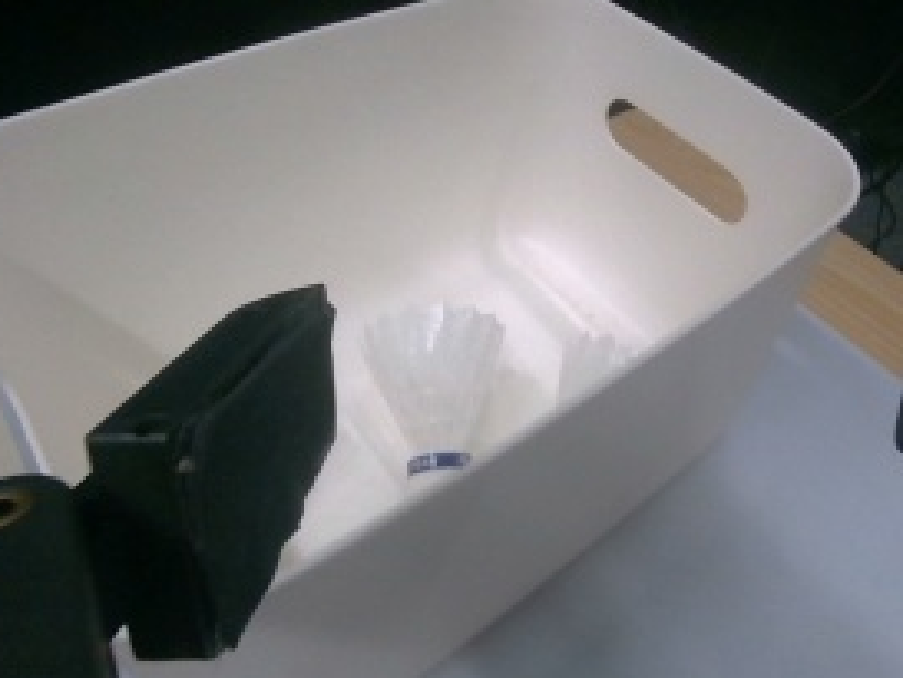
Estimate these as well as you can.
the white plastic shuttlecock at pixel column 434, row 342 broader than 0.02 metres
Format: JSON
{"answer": true}
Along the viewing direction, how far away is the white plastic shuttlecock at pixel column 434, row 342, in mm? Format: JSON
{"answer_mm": 357}
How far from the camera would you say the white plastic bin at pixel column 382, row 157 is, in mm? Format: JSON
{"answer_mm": 324}
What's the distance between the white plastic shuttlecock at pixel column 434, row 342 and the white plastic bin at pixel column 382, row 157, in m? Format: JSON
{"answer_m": 0.094}
